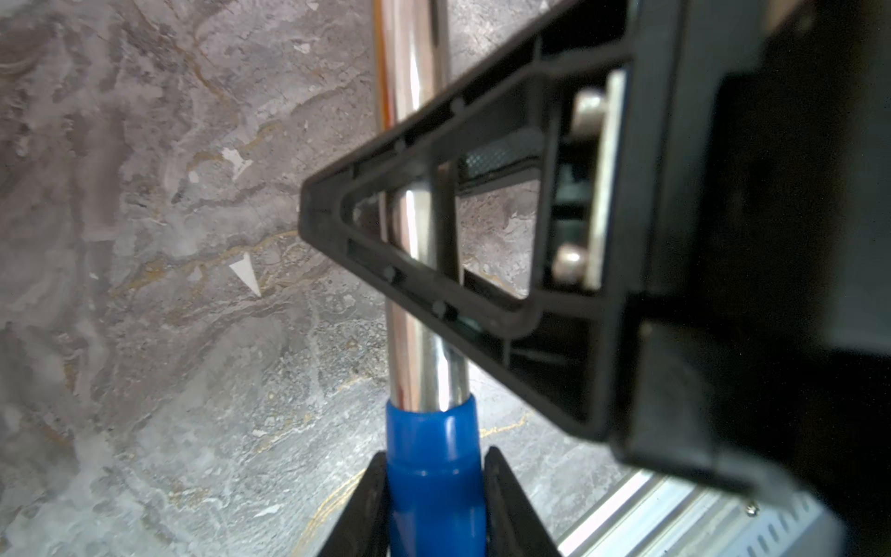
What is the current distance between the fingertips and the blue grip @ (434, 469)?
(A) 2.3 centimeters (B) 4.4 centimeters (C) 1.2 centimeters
(A)
